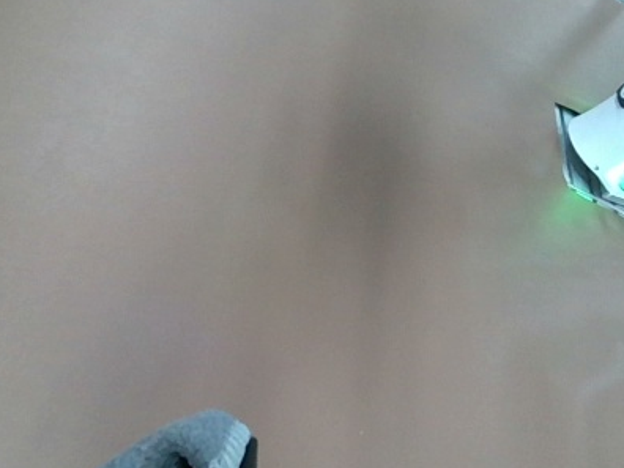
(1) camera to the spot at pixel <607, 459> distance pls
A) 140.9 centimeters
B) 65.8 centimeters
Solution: B
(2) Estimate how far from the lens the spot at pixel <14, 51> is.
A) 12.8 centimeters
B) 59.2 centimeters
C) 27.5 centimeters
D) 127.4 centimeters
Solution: B
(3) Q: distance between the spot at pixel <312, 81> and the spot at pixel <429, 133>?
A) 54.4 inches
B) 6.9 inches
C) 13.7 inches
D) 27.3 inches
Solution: B
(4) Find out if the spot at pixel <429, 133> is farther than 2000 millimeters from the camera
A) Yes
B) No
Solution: B
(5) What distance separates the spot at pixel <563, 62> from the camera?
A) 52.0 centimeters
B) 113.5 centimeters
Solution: B
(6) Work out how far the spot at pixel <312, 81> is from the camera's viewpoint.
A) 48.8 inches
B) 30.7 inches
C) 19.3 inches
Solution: B
